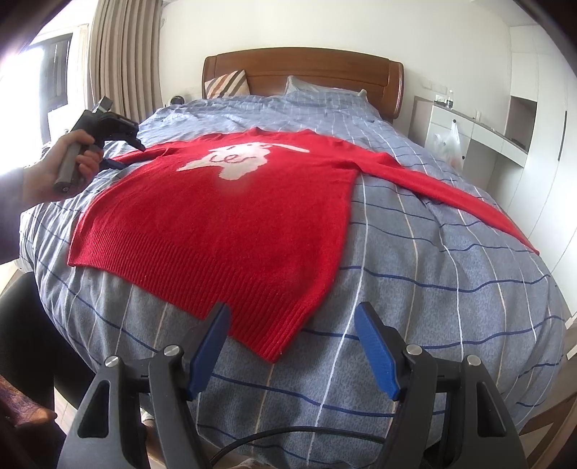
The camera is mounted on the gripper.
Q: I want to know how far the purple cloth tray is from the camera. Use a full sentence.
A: I can't see the purple cloth tray here.
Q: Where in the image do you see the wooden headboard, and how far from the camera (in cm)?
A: x=303, y=69, 139.1 centimeters
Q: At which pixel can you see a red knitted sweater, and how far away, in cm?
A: x=231, y=217, 18.7 centimeters
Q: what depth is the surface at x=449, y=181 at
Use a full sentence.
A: Along the camera's viewing axis, the surface at x=449, y=181 is 31.0 centimeters out.
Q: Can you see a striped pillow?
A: yes
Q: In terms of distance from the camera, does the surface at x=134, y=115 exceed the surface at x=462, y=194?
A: yes
